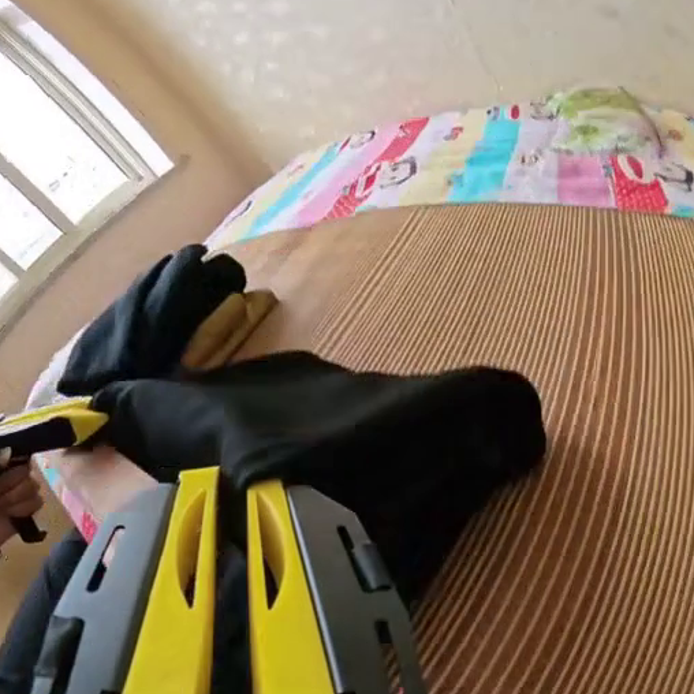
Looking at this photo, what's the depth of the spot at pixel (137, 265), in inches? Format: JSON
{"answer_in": 53.9}
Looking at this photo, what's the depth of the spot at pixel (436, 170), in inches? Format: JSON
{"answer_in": 31.0}
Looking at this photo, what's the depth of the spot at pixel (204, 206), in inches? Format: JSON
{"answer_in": 61.7}
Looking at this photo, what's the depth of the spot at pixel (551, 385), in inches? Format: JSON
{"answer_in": 12.7}
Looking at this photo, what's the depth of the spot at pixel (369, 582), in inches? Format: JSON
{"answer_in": 2.9}
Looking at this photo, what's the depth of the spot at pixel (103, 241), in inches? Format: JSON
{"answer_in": 50.1}
